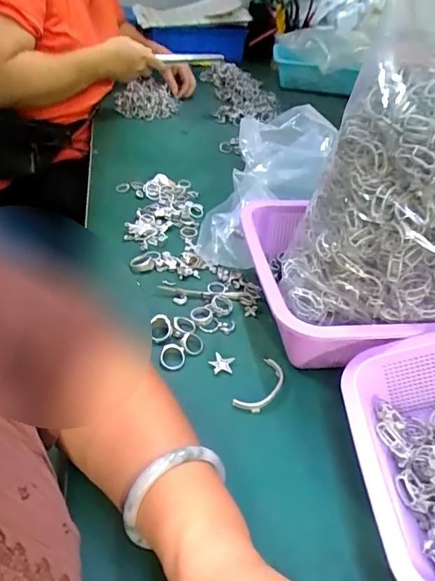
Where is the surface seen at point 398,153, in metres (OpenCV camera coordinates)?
(0.123, -0.093, 0.307)

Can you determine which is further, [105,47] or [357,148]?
[105,47]

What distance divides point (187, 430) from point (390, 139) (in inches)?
9.52

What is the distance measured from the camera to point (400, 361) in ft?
1.210

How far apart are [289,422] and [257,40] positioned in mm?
1020

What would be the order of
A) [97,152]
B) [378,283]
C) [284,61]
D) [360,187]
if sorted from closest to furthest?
[360,187] < [378,283] < [97,152] < [284,61]

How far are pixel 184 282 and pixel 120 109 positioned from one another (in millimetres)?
556

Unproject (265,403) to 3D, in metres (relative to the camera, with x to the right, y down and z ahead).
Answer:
(0.042, 0.099, 0.396)

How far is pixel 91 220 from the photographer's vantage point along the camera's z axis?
0.597m

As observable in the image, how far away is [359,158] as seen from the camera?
0.348 m

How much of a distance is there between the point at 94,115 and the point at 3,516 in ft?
2.610

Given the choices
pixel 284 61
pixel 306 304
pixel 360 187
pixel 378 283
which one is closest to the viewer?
pixel 360 187

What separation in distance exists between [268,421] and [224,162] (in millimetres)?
501

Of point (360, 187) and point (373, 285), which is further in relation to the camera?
point (373, 285)

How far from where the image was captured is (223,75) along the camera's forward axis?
1.040 meters

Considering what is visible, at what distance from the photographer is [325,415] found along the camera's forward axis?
0.396 m

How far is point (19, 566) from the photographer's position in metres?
0.189

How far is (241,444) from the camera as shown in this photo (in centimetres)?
37.1

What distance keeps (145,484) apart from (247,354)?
8.00 inches

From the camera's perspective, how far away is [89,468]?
0.303 metres

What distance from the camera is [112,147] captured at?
766 millimetres

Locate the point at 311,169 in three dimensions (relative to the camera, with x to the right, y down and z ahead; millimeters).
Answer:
(126, -162, 603)

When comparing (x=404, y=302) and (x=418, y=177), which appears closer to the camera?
(x=418, y=177)
